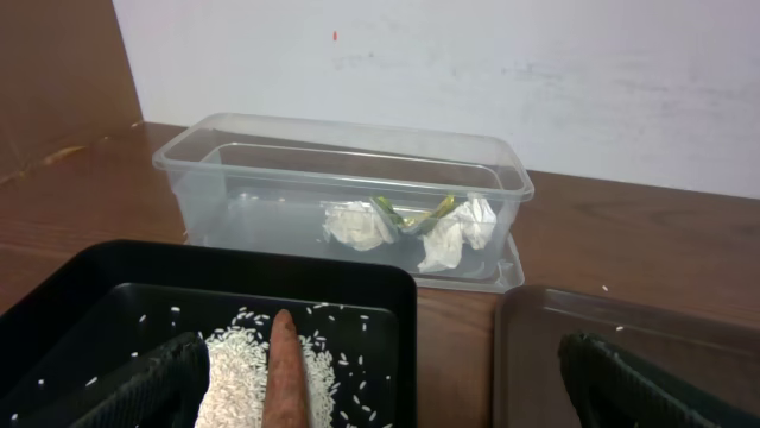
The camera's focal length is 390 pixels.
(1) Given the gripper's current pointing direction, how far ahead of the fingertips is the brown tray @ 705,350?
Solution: approximately 161 millimeters
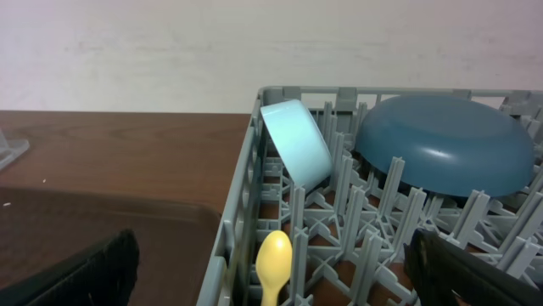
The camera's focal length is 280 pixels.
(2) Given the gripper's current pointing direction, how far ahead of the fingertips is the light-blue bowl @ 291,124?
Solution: approximately 207 millimeters
